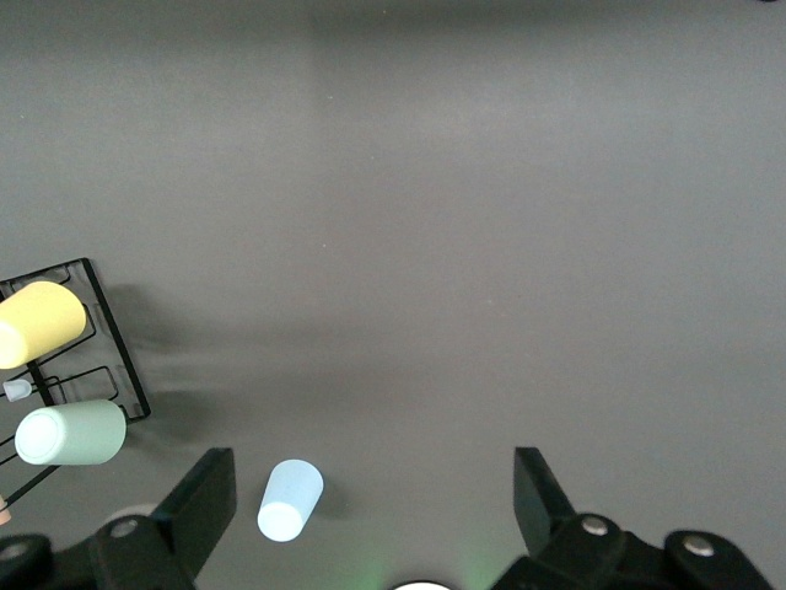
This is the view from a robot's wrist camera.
- the pale blue cup real width: 7 cm
- the holder depth value: 63 cm
- estimated depth of the pale blue cup: 59 cm
- spatial distance the pale blue cup at (290,499) to the holder at (112,350): 31 cm
